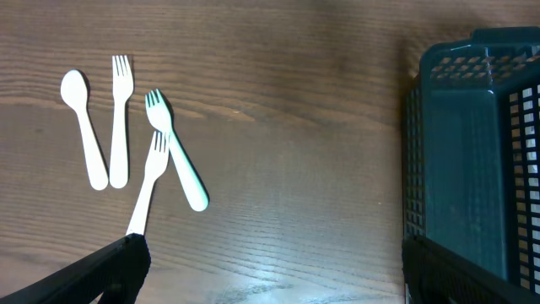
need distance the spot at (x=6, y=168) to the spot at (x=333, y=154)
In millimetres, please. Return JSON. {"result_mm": 418}
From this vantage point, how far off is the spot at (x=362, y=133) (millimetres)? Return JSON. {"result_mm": 313}
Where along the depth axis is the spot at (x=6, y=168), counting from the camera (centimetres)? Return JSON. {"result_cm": 35.2}
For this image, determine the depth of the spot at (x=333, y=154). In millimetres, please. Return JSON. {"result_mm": 314}
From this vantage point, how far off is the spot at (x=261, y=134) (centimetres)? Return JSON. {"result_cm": 32.4}
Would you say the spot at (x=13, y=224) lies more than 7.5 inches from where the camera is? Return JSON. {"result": true}
